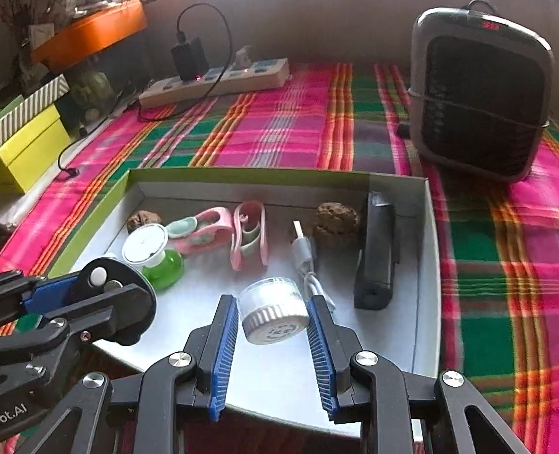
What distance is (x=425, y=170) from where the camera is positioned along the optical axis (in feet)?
0.73

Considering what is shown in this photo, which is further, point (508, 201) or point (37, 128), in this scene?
point (37, 128)

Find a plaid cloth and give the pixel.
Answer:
(531, 268)

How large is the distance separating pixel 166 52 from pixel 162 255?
1.873 feet

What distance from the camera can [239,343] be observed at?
152 millimetres

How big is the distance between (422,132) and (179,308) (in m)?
0.22

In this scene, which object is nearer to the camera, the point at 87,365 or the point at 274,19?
the point at 87,365

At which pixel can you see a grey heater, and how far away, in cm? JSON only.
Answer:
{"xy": [479, 96], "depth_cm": 15.6}

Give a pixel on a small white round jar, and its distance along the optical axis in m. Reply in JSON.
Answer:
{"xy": [274, 318], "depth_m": 0.102}

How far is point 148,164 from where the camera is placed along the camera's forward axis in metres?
0.30

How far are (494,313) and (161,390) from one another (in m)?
0.17

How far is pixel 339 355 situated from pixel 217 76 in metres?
0.44

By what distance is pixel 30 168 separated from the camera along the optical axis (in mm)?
355

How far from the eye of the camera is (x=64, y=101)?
1.514 feet

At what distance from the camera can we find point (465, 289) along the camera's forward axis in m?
0.15

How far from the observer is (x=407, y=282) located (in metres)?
0.16

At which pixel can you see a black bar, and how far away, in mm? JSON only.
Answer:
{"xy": [378, 261], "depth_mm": 142}

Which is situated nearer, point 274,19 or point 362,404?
point 362,404

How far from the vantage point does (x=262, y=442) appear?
115 mm

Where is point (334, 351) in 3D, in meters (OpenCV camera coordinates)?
(0.017, 0.038, 0.083)

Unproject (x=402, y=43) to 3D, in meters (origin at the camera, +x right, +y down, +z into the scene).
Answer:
(0.213, -0.314, 0.394)
